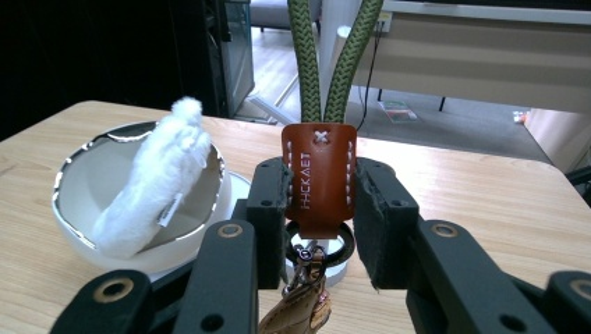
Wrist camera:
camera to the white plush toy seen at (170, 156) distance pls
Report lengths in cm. 20.4 centimeters.
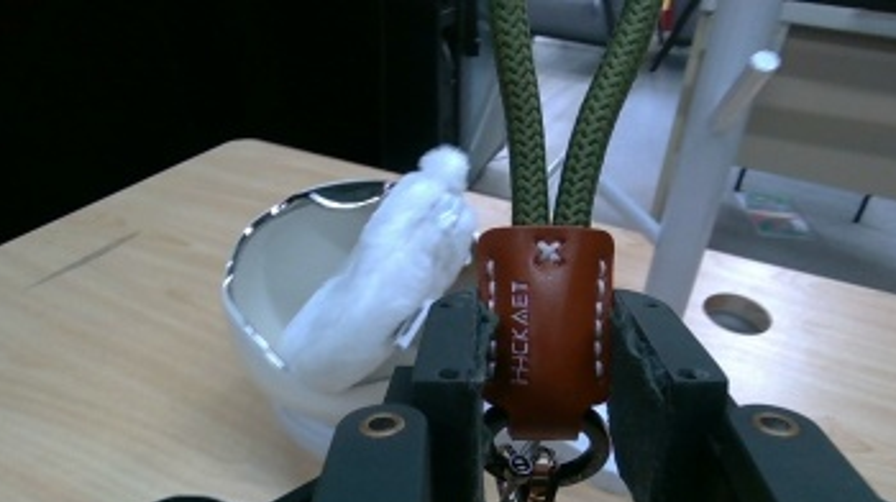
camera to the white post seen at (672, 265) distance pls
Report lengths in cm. 22.9 centimeters.
